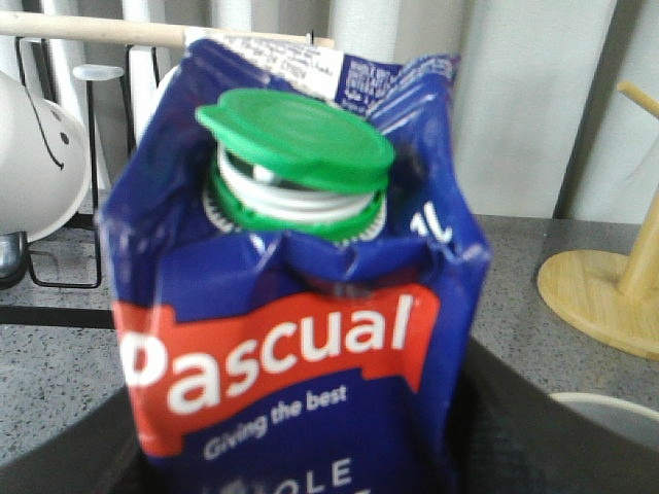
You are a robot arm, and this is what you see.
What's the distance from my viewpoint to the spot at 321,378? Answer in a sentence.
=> The spot at 321,378 lies at roughly 74 mm from the camera.
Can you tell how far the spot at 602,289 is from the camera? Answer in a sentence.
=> In camera coordinates, the spot at 602,289 has a depth of 412 mm.
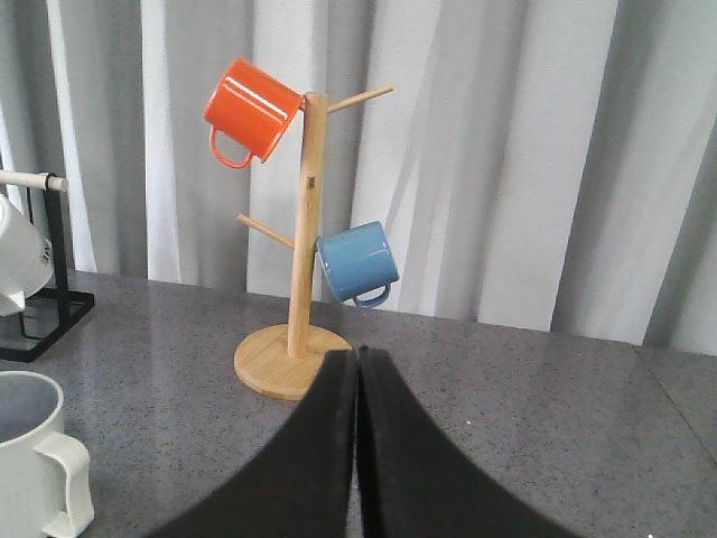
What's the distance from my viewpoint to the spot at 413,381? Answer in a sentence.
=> The spot at 413,381 lies at roughly 597 mm from the camera.
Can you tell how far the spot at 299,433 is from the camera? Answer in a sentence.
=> In camera coordinates, the spot at 299,433 has a depth of 80 mm.
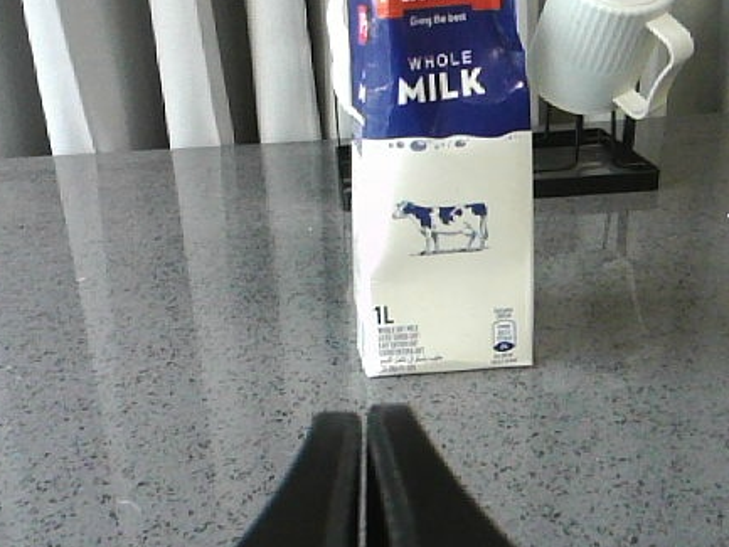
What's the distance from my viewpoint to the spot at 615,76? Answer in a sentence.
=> The spot at 615,76 lies at roughly 540 mm from the camera.
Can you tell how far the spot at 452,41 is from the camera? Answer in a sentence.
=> In camera coordinates, the spot at 452,41 has a depth of 306 mm.
